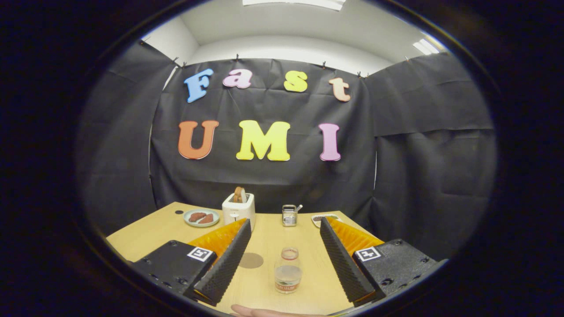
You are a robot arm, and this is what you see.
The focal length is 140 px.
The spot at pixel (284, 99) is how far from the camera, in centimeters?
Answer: 96.5 centimeters
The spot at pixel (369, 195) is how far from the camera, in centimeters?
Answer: 102.2 centimeters
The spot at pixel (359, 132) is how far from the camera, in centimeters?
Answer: 103.6 centimeters
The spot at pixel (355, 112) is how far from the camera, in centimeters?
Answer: 103.7 centimeters
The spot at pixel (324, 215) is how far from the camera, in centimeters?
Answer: 74.5 centimeters
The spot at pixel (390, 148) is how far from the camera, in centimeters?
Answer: 89.4 centimeters
